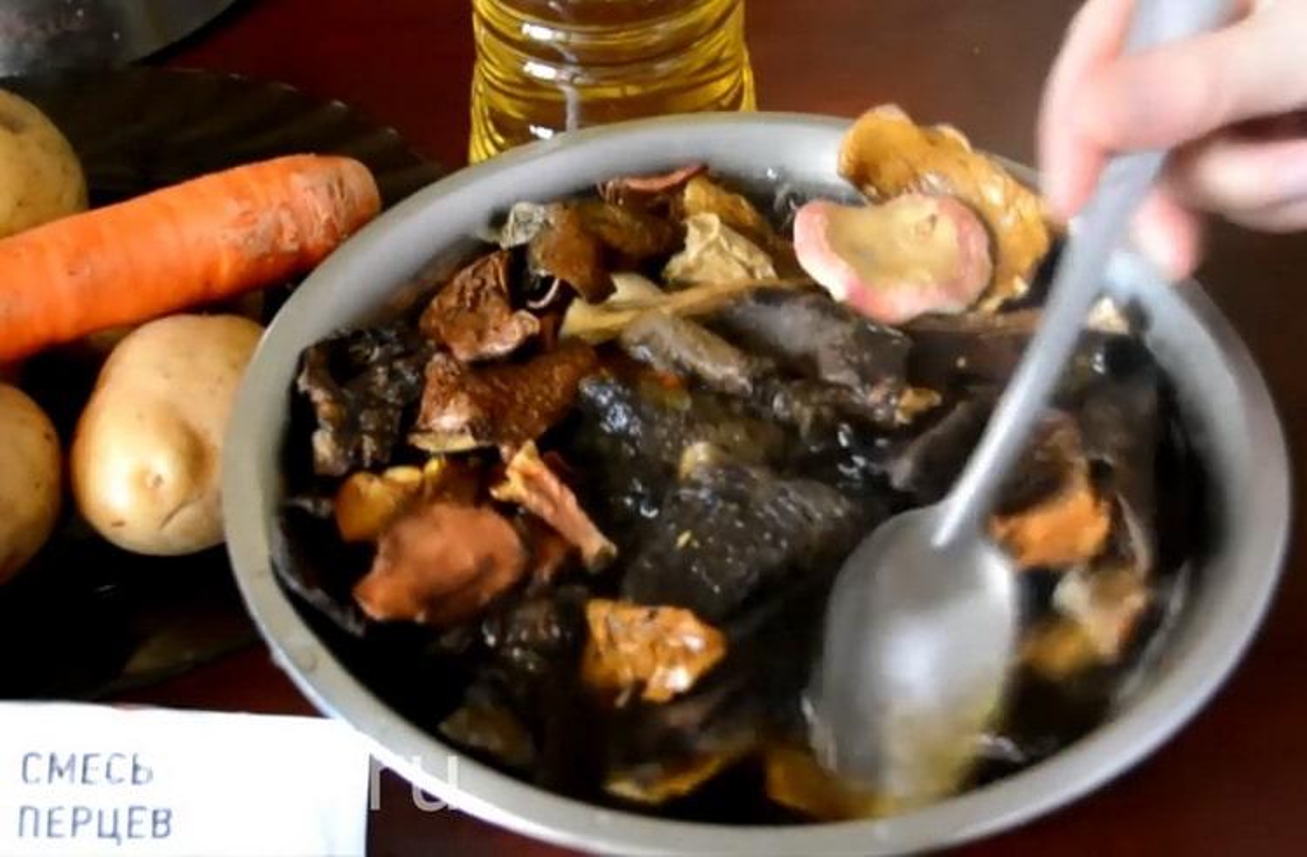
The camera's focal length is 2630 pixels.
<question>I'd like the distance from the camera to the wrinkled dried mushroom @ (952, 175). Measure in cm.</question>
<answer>Roughly 61.8 centimetres from the viewpoint.</answer>
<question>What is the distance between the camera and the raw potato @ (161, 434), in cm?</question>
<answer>About 60.2 centimetres from the camera.</answer>
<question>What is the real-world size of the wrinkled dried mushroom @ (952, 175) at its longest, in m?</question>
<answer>around 0.054 metres</answer>
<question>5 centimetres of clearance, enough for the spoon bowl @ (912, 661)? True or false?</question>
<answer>true</answer>
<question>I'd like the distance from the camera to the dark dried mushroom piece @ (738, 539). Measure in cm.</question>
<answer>Roughly 54.5 centimetres.</answer>
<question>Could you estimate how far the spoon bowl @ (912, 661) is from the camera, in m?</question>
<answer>It's roughly 0.550 metres from the lens.</answer>
